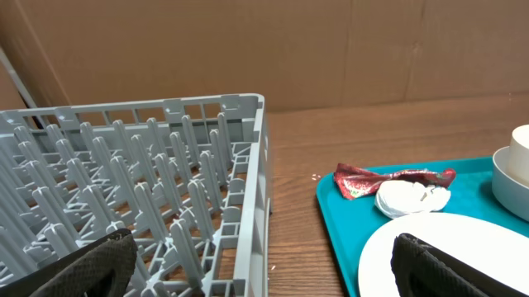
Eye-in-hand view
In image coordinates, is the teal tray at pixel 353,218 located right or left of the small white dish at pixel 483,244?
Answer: left
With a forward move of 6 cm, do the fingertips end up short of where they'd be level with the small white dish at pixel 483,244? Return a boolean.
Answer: true
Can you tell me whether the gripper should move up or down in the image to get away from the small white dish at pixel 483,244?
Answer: up
